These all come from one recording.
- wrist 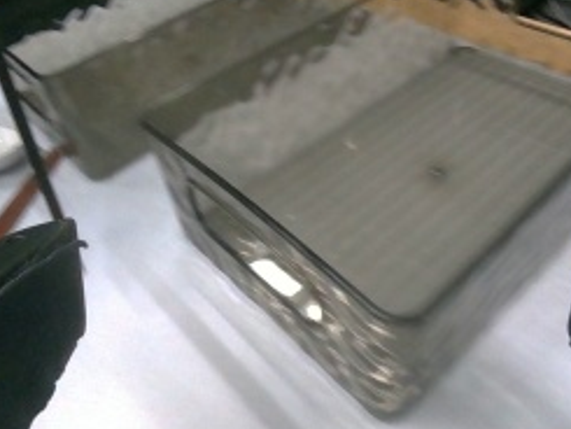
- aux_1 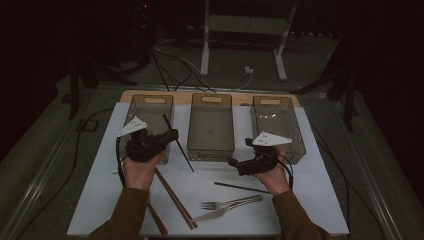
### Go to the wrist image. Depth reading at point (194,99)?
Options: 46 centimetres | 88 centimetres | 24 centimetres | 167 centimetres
24 centimetres

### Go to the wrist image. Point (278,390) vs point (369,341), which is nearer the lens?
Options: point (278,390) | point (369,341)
point (369,341)

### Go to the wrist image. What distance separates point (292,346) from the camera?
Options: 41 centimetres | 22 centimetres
22 centimetres

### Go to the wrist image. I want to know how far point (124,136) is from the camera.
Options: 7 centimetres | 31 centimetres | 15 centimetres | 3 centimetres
31 centimetres

